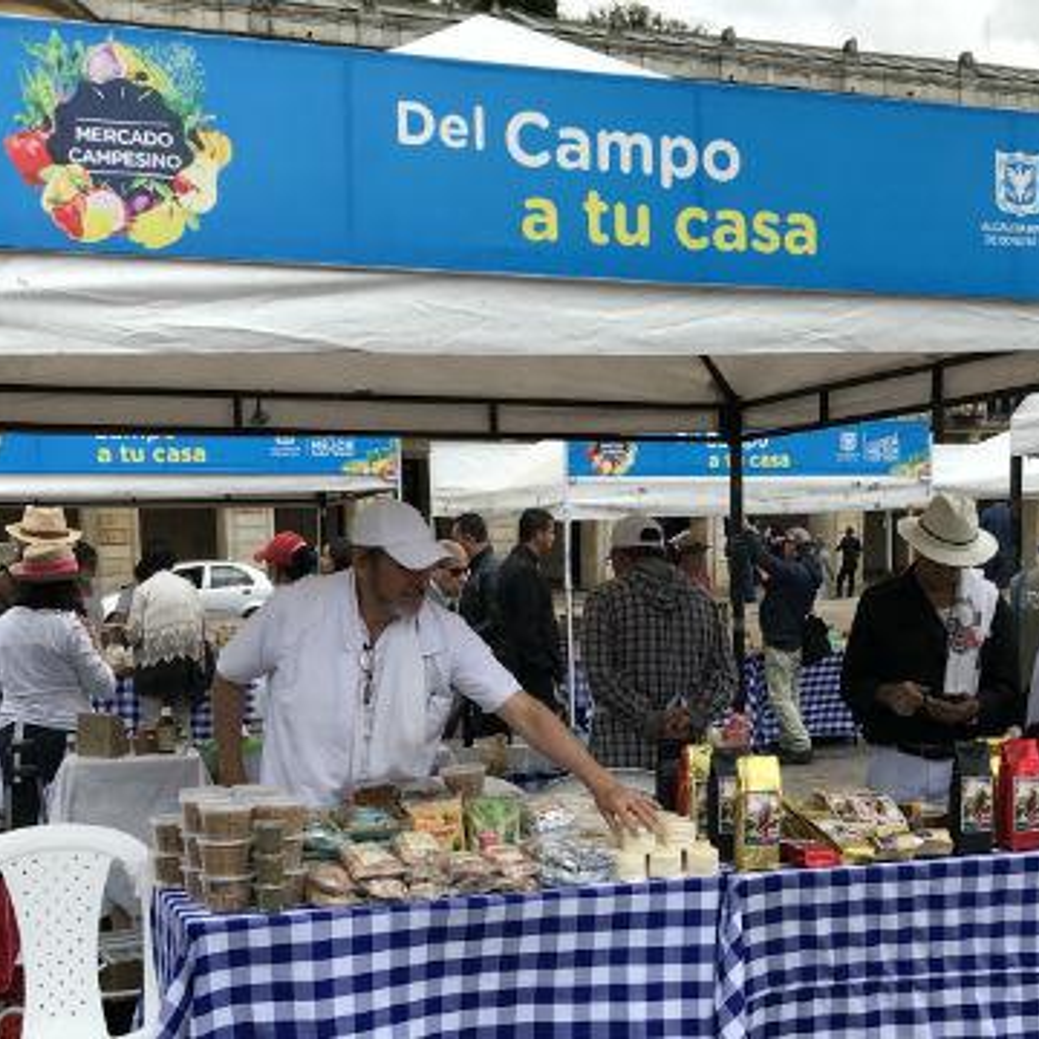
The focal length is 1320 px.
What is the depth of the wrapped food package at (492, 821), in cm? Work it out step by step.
Edge pixels: (466, 821), (525, 821)
Actual span ≈ 14.3 cm
Span in the image = 525 − 466 = 59 px
Depth = focal length × actual span / span in the image = 1320 × 14.3 / 59 = 319.9 cm
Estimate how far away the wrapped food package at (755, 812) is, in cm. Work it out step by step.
Edge pixels: (759, 754), (757, 870)
Actual span ≈ 27.8 cm
Span in the image = √((759 − 757)² + (870 − 754)²) = 116 px
Depth = focal length × actual span / span in the image = 1320 × 27.8 / 116 = 316.3 cm
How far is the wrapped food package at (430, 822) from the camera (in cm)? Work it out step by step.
Edge pixels: (405, 814), (463, 814)
Actual span ≈ 13.8 cm
Span in the image = 463 − 405 = 58 px
Depth = focal length × actual span / span in the image = 1320 × 13.8 / 58 = 314.1 cm
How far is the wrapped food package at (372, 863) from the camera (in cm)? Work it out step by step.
Edge pixels: (343, 863), (398, 858)
Actual span ≈ 12.3 cm
Span in the image = √((398 − 343)² + (863 − 858)²) = 55 px
Depth = focal length × actual span / span in the image = 1320 × 12.3 / 55 = 295.2 cm
